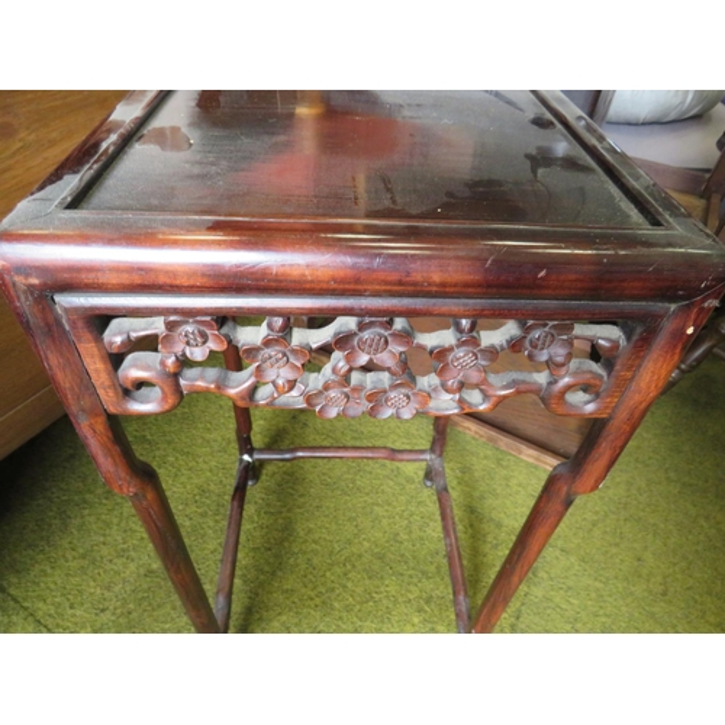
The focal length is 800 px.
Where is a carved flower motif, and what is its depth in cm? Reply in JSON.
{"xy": [373, 347], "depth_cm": 46.3}
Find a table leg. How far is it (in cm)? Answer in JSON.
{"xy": [112, 450], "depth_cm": 50.3}
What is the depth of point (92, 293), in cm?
43.0
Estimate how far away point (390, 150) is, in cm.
53.8
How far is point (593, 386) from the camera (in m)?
0.487
